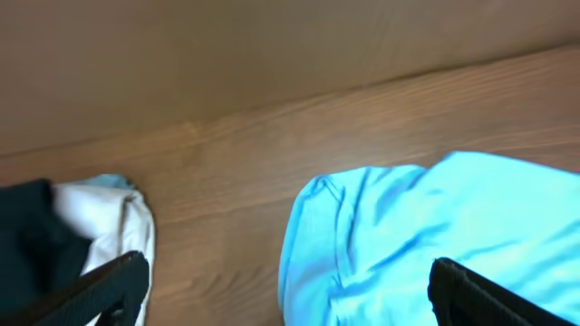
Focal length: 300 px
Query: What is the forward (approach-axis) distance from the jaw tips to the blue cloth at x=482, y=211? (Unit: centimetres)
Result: roughly 28 cm
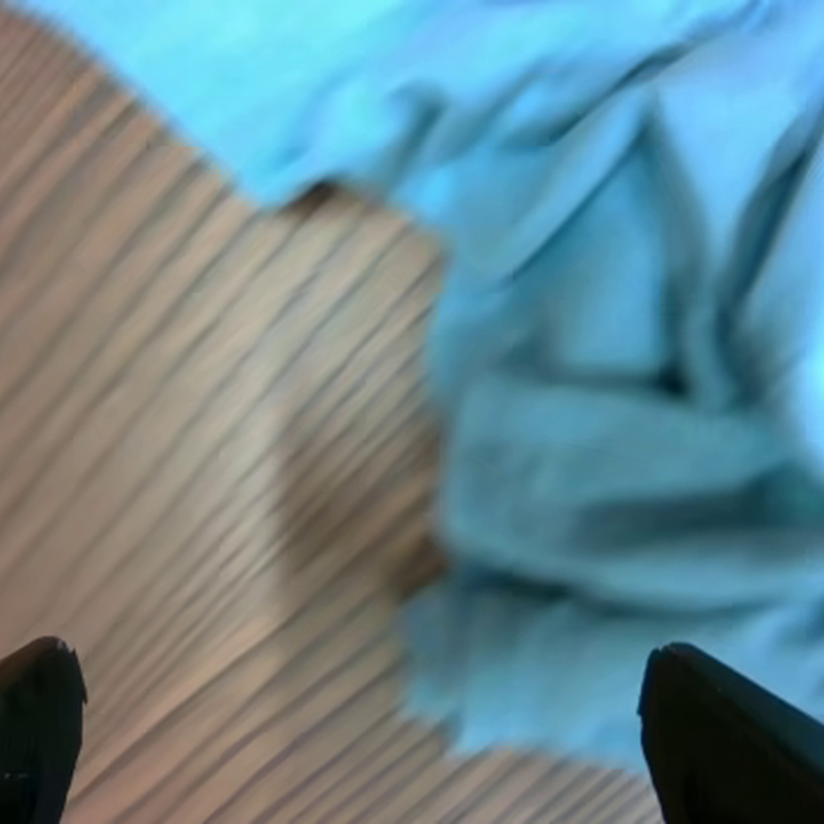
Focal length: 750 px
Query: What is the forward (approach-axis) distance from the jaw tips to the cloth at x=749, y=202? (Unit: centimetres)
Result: roughly 9 cm
